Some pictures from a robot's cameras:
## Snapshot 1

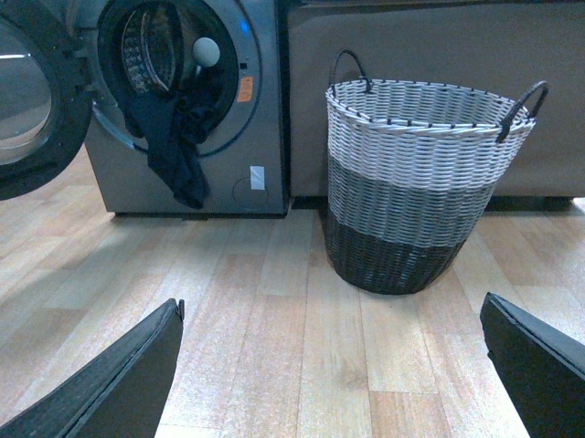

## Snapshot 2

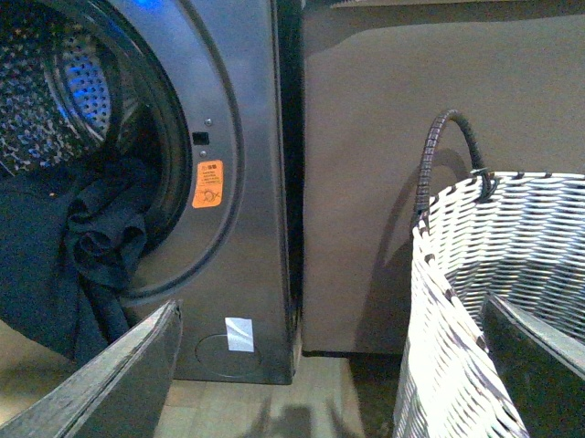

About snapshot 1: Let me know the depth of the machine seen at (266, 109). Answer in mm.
957 mm
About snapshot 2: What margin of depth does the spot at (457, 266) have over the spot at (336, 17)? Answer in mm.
90 mm
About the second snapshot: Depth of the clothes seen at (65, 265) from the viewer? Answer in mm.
500 mm
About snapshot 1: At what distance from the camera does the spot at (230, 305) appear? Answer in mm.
869 mm
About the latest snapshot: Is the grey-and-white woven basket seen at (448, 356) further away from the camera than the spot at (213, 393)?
nope
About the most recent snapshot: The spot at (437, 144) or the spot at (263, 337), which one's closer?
the spot at (437, 144)
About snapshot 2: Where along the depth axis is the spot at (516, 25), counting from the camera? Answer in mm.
346 mm
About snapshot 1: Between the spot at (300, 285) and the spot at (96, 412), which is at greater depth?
the spot at (300, 285)
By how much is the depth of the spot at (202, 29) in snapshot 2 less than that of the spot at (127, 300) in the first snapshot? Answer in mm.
541 mm
